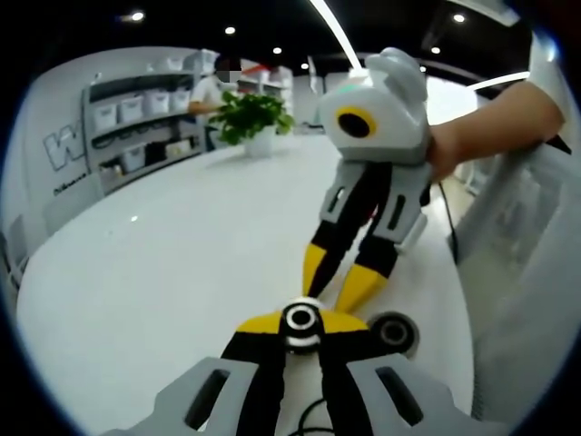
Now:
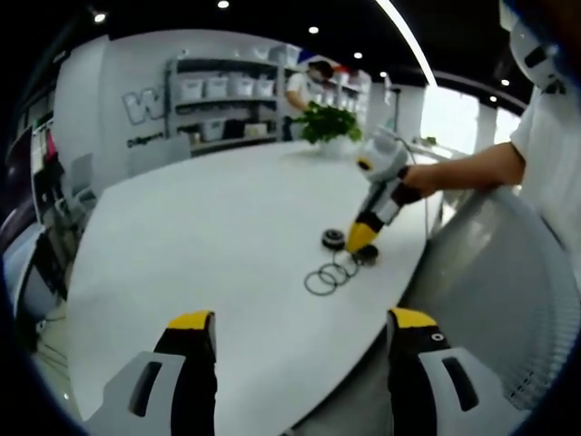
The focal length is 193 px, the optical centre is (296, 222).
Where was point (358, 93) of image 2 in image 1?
[280, 89]
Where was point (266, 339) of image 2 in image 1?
out of view
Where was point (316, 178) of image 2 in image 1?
[243, 187]
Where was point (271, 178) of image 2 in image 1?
[180, 203]
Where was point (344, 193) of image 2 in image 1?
[289, 199]
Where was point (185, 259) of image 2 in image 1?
out of view
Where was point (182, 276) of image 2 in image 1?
out of view
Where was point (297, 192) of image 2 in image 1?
[214, 217]
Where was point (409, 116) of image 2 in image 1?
hidden
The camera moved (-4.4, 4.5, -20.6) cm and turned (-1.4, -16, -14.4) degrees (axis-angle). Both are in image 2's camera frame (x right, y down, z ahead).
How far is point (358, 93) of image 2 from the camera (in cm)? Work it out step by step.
Match in image 1: (280, 89)
Lens distortion: too large to triangulate
Depth ≈ 350.7 cm
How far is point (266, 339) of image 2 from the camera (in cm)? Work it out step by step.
Match in image 1: out of view, so can't triangulate
Depth ≈ 18.2 cm
